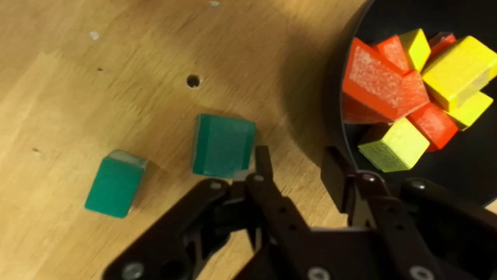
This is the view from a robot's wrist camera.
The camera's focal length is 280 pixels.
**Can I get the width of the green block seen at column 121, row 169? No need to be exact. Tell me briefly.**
Somewhere near 1 inch.

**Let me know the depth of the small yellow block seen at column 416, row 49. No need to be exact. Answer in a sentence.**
The camera is 8 inches from the small yellow block seen at column 416, row 49.

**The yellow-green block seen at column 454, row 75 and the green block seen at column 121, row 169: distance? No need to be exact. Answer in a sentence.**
My estimate is 9 inches.

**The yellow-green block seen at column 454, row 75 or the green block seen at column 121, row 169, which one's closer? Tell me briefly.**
Going with the green block.

